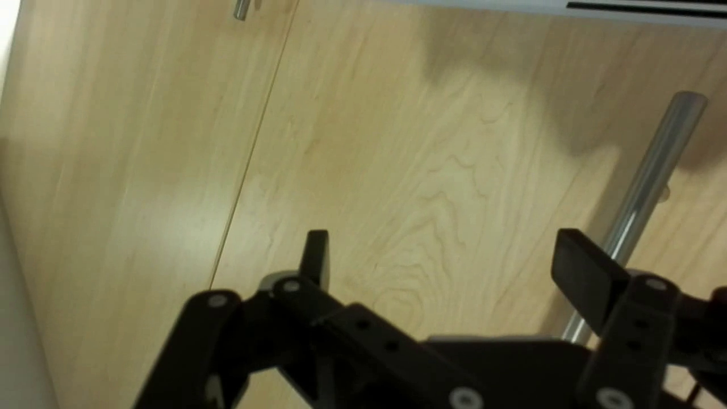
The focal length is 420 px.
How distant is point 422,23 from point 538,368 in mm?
262

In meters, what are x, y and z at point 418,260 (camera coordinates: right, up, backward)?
(0.034, -0.037, -0.276)

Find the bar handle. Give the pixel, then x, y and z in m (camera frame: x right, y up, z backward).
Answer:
(639,199), at (0.112, 0.002, -0.171)

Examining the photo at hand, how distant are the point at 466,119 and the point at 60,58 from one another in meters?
1.25

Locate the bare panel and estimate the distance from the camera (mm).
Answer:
[431, 199], 274 mm

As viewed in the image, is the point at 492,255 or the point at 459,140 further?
the point at 459,140

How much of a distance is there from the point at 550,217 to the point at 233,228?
0.32 meters

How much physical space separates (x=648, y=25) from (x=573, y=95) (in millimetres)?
43

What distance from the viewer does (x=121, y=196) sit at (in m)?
0.68

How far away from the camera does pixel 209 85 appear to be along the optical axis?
1.666 ft

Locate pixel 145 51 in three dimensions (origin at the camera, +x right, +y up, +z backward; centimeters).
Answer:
(-35.7, 24.8, -67.2)

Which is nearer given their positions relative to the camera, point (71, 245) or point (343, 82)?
point (343, 82)

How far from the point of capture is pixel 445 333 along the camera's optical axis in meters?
0.26

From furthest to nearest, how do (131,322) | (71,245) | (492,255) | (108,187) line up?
(71,245), (108,187), (131,322), (492,255)

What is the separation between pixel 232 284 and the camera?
0.43 metres

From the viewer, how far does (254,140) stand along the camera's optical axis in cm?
42.8

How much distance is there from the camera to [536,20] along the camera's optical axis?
23.7 centimetres

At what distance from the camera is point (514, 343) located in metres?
0.10

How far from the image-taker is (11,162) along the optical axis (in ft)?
4.83
